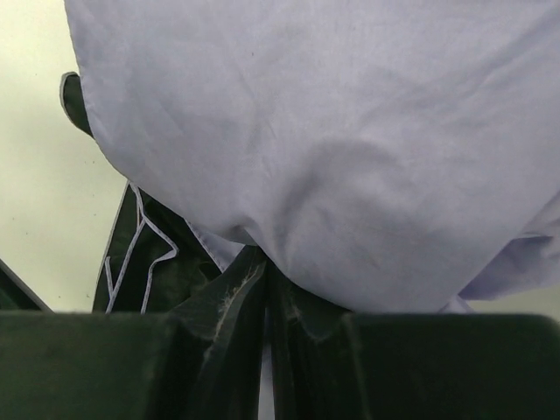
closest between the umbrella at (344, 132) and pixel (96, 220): the umbrella at (344, 132)
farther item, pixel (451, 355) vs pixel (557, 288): pixel (557, 288)
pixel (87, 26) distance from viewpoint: 3.7 in
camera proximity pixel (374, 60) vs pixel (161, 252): pixel (374, 60)
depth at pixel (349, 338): 1.5 in
